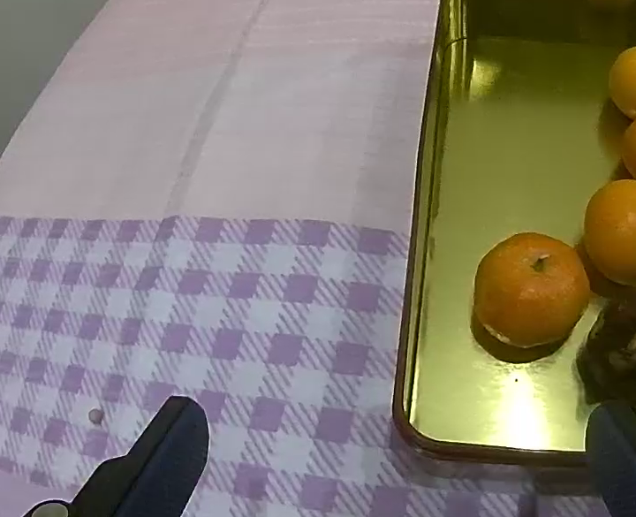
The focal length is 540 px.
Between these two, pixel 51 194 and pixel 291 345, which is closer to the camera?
pixel 291 345

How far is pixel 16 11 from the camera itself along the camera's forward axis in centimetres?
63.5

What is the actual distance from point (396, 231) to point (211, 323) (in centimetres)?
8.7

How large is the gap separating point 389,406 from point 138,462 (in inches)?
4.74

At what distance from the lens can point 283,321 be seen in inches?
8.57

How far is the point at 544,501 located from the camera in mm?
163

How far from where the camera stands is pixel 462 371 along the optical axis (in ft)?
0.63

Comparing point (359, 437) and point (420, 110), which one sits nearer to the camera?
point (359, 437)

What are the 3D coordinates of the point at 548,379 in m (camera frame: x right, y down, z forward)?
(0.083, 0.045, 0.182)

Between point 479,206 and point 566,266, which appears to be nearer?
point 566,266

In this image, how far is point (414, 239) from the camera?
0.17 meters

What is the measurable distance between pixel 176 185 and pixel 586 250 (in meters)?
0.20

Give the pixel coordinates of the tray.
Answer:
(428, 203)

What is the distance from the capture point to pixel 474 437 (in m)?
0.18

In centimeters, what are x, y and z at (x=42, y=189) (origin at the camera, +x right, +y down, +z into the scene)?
(-17.0, -4.1, 30.1)

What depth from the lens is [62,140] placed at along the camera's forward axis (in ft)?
1.05

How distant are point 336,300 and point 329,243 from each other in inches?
1.06

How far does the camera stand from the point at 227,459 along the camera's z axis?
19.6 cm
